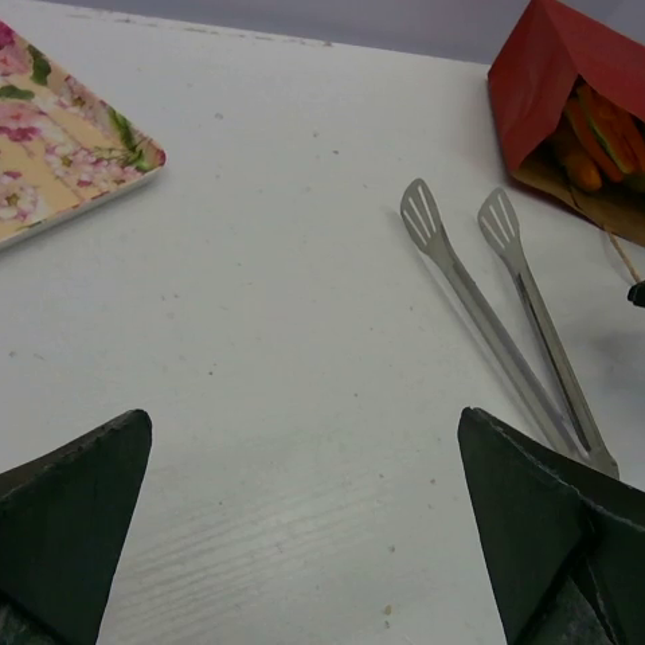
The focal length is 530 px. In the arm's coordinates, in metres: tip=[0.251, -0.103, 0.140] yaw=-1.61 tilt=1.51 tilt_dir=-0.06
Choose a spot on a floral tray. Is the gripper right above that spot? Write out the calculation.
Floral tray: at (12, 148)
Spot straight below the gripper: (228, 545)
Offset right in the picture ≈ -0.173 m
Offset up in the picture ≈ 0.235 m
Picture right, in the arm's axes = (cos(yaw), sin(yaw)) = (cos(-1.61), sin(-1.61)) = (-0.039, -0.999)
Picture up, in the arm's axes = (-sin(yaw), cos(yaw)) = (0.999, -0.039)
Move = offset right · picture right + offset up · picture up = -0.173 · (-0.039, -0.999) + 0.235 · (0.999, -0.039) = (0.242, 0.164) m
Target = tip + move = (0.251, -0.103) + (0.242, 0.164) = (0.493, 0.061) m
Length of the move = √(0.242² + 0.164²) = 0.292 m
Lined up (within 0.02 m)? 0.292 ≥ 0.02, so no
